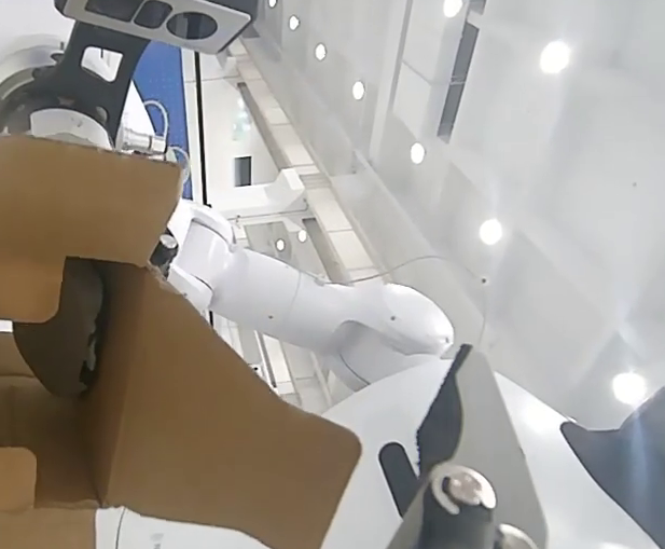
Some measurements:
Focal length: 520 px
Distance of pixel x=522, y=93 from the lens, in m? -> I'd estimate 4.989 m.
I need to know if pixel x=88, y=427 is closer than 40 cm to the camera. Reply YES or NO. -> YES.
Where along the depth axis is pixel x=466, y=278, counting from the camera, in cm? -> Its depth is about 567.2 cm.
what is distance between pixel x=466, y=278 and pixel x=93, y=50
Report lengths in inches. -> Best guess: 221.2 in.
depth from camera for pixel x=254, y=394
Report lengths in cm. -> Estimated at 11.8 cm.
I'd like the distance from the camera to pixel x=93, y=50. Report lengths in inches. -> 9.3 in or so.
